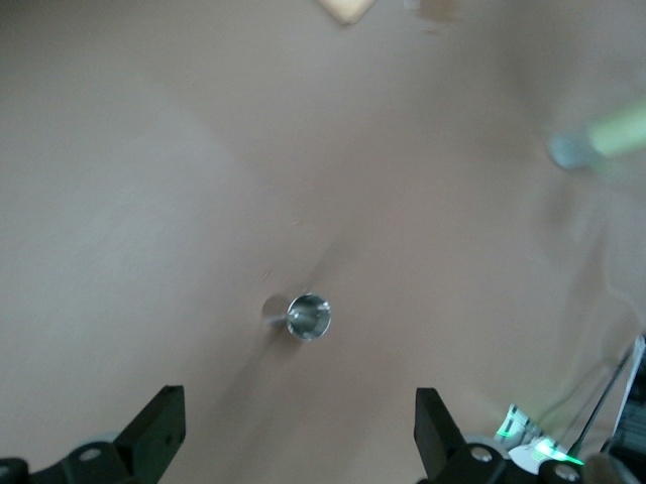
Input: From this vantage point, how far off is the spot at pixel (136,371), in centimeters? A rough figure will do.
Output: 43 centimeters
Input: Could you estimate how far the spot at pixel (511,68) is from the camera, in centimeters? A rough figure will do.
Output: 74 centimeters
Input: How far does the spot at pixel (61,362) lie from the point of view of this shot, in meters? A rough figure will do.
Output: 0.40 meters
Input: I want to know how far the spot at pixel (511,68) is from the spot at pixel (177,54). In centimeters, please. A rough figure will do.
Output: 61 centimeters
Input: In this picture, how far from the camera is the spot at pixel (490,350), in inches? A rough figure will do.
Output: 25 inches
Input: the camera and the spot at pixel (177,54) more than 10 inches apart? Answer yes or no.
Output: Yes
